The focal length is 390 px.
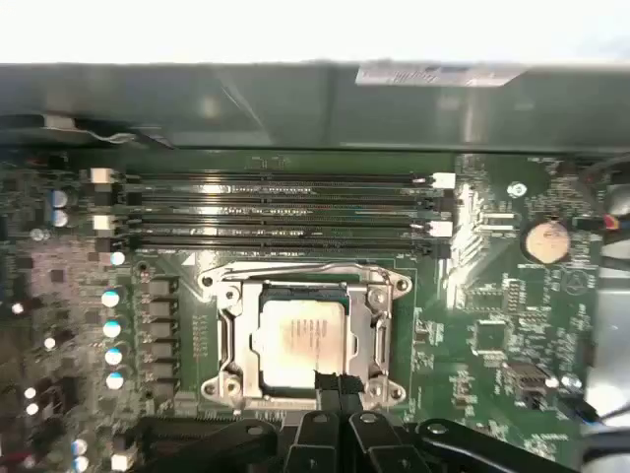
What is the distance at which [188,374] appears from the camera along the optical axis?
0.625ft

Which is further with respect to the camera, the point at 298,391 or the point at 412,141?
the point at 298,391

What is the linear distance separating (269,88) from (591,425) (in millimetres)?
209

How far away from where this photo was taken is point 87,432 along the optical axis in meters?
0.20

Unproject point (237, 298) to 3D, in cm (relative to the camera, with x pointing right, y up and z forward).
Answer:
(-3.5, -2.6, 17.9)

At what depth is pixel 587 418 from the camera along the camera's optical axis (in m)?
0.18

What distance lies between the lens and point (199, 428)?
19.3cm

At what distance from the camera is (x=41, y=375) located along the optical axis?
191mm

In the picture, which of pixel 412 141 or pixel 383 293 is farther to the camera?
pixel 383 293

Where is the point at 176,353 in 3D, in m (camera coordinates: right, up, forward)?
(-0.067, -0.054, 0.189)

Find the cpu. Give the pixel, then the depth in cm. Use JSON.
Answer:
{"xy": [300, 340], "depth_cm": 17.9}

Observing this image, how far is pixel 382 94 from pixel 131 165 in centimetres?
13.3

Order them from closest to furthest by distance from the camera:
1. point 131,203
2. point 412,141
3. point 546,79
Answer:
point 546,79
point 412,141
point 131,203

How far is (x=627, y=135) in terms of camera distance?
0.441 ft

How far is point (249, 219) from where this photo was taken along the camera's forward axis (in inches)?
7.03

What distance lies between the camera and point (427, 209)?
17.1cm

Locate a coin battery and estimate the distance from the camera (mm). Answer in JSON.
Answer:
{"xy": [548, 239], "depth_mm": 174}

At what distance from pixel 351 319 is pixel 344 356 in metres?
0.02

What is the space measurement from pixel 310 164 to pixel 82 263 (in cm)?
11.8
